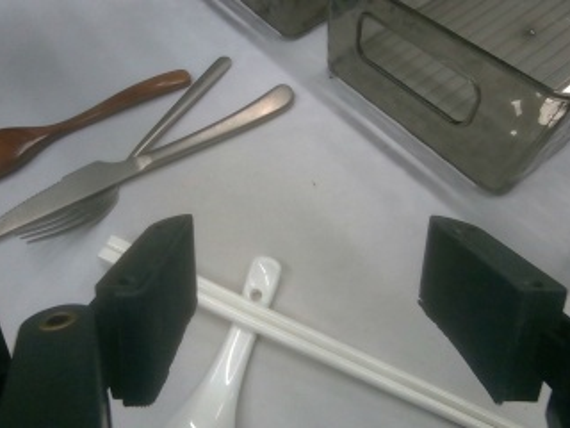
(1) please estimate depth for the white ceramic spoon near column 236, row 355
(Unit: mm)
Solution: That's 187 mm.
(2) Does point column 193, row 389 or point column 68, row 38 sit farther from the camera?
Solution: Point column 68, row 38 is deeper.
(3) The white chopsticks near column 298, row 339 — depth? (Unit: mm)
Solution: That's 192 mm.
(4) How much distance lies between the white ceramic spoon near column 236, row 355 and the white chopsticks near column 298, row 339, point to point? (Unit: mm)
Solution: It's about 31 mm.
(5) Estimate the true distance between point column 219, row 411 and point column 239, row 336. (Unit: mm)
Solution: Around 35 mm.
(6) What's the distance between point column 36, row 75 and point column 68, row 38? (Unit: mm)
Solution: They're about 47 mm apart.
